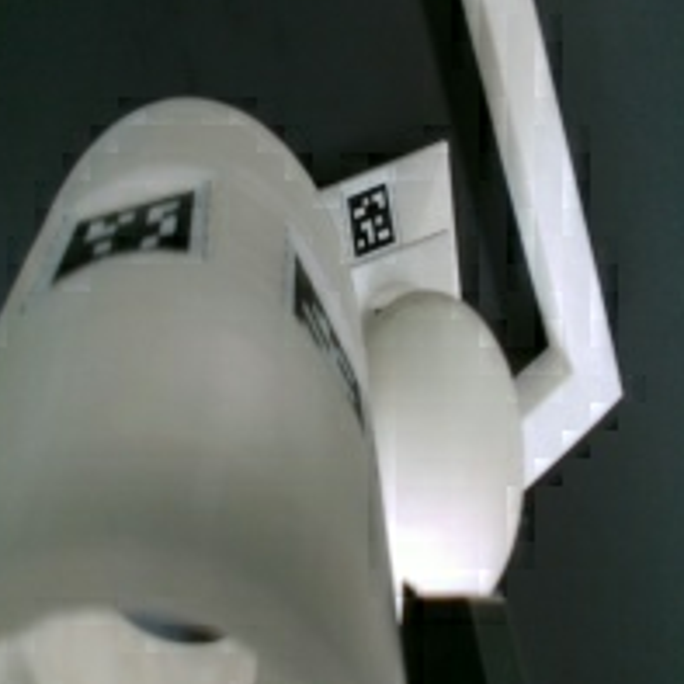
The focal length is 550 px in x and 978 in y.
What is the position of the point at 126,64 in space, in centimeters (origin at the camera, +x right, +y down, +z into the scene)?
(-10.5, -7.6, 26.9)

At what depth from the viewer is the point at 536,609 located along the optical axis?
0.324 meters

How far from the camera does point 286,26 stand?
0.890 ft

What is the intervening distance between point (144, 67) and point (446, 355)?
0.595ft

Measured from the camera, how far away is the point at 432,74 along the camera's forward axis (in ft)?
0.914

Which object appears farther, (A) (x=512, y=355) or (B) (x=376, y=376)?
(A) (x=512, y=355)

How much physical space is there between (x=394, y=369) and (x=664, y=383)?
0.217 metres

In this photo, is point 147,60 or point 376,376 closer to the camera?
point 376,376

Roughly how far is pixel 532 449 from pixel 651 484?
93 mm

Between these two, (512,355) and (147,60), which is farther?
(512,355)

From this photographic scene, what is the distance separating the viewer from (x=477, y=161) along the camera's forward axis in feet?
0.937

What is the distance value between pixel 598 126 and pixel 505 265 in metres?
0.062

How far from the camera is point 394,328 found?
0.172 metres

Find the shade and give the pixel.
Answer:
(161,411)

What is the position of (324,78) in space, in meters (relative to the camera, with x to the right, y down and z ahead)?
(-0.009, -0.075, 0.276)

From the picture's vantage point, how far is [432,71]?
0.913 feet

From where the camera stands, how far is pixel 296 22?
10.69 inches

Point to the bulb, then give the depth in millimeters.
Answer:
(439, 446), 168 millimeters

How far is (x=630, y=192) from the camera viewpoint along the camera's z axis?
0.293 metres
